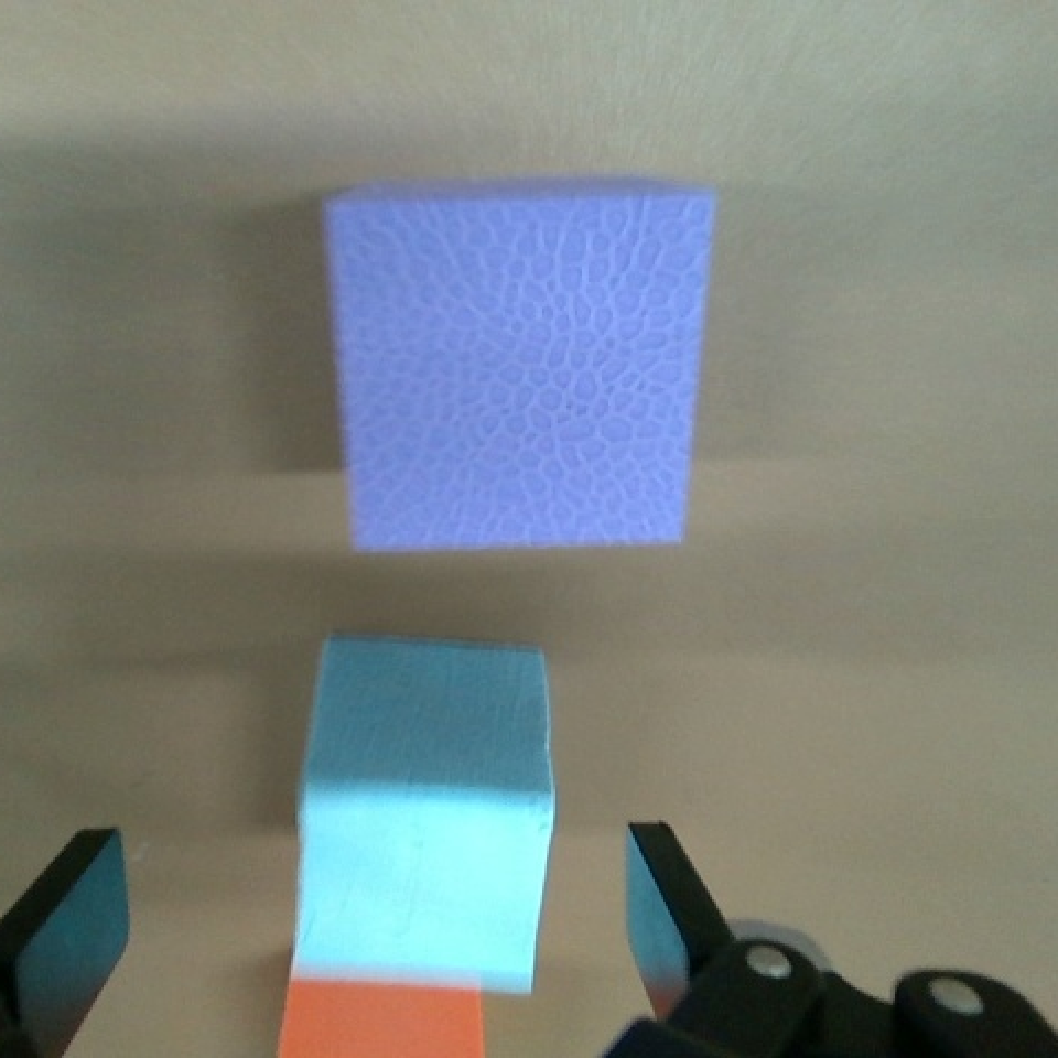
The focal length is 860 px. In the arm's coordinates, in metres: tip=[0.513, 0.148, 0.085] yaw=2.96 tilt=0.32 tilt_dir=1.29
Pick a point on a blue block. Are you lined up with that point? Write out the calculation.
Blue block: at (430, 787)
Where the gripper would land: (400, 620)
Offset right in the image ≈ 0.010 m
Offset up in the image ≈ -0.009 m
Image right, in the arm's axes = (cos(yaw), sin(yaw)) = (cos(2.96), sin(2.96)) = (-0.984, 0.181)
Image up, in the arm's axes = (-sin(yaw), cos(yaw)) = (-0.181, -0.984)
Move = offset right * image right + offset up * image up = 0.010 * (-0.984, 0.181) + (-0.009) * (-0.181, -0.984) = (-0.008, 0.011) m
Goal = tip + move = (0.513, 0.148) + (-0.008, 0.011) = (0.505, 0.159) m
Length of the move = sqrt((-0.008)^2 + 0.011^2) = 0.014 m
Lined up (within 0.02 m)? 0.014 < 0.02, so yes
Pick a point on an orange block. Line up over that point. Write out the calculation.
Orange block: at (336, 1019)
Where the gripper would land: (400, 620)
Offset right in the image ≈ -0.023 m
Offset up in the image ≈ -0.130 m
Image right, in the arm's axes = (cos(yaw), sin(yaw)) = (cos(2.96), sin(2.96)) = (-0.984, 0.181)
Image up, in the arm's axes = (-sin(yaw), cos(yaw)) = (-0.181, -0.984)
Move = offset right * image right + offset up * image up = -0.023 * (-0.984, 0.181) + (-0.130) * (-0.181, -0.984) = (0.046, 0.124) m
Goal = tip + move = (0.513, 0.148) + (0.046, 0.124) = (0.559, 0.272) m
Length of the move = sqrt(0.046^2 + 0.124^2) = 0.132 m
Lined up before moving (within 0.02 m)? 0.132 >= 0.02, so no
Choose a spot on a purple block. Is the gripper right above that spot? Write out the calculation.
Purple block: at (519, 318)
Where the gripper would land: (400, 620)
Offset right in the image ≈ 0.025 m
Offset up in the image ≈ 0.095 m
Image right, in the arm's axes = (cos(yaw), sin(yaw)) = (cos(2.96), sin(2.96)) = (-0.984, 0.181)
Image up, in the arm's axes = (-sin(yaw), cos(yaw)) = (-0.181, -0.984)
Move = offset right * image right + offset up * image up = 0.025 * (-0.984, 0.181) + 0.095 * (-0.181, -0.984) = (-0.042, -0.089) m
Goal = tip + move = (0.513, 0.148) + (-0.042, -0.089) = (0.471, 0.059) m
Length of the move = sqrt((-0.042)^2 + (-0.089)^2) = 0.098 m
Lined up (within 0.02 m)? 0.098 >= 0.02, so no
